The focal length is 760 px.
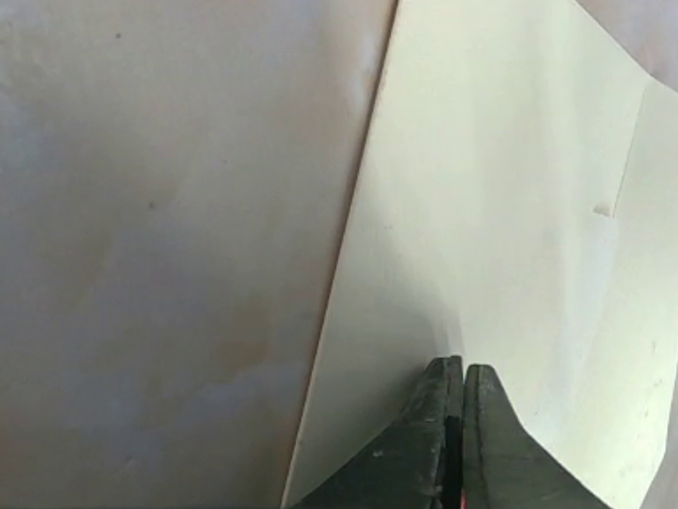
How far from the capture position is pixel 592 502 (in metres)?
0.07

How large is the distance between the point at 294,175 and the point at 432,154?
3.2 cm

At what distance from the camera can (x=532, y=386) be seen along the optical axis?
7.30 inches

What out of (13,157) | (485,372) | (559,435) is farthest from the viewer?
(559,435)

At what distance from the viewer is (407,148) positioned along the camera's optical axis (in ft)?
0.42

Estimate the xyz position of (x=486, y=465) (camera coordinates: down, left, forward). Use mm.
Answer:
(25, -18, 89)

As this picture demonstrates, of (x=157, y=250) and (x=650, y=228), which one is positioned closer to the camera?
(x=157, y=250)

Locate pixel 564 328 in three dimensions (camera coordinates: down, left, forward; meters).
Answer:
(0.019, -0.059, 0.192)

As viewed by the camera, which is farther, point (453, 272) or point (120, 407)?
point (453, 272)

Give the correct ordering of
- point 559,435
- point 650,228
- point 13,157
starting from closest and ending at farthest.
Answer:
point 13,157 → point 559,435 → point 650,228

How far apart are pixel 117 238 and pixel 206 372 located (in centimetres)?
2.4

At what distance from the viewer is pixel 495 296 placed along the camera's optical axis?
0.529ft

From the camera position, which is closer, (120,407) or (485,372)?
(120,407)

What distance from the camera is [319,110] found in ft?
0.36

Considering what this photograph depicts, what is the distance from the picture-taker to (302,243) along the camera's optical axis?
0.377ft

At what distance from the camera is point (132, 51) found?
0.291 ft

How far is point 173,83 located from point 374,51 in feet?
0.12

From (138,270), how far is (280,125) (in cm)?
2.8

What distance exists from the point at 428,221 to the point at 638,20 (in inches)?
3.74

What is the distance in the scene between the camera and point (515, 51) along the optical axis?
146 millimetres

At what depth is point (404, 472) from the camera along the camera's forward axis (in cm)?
8.8

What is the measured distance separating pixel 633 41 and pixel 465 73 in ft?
0.25

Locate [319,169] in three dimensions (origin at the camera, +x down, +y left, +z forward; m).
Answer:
(-0.012, 0.002, 0.114)
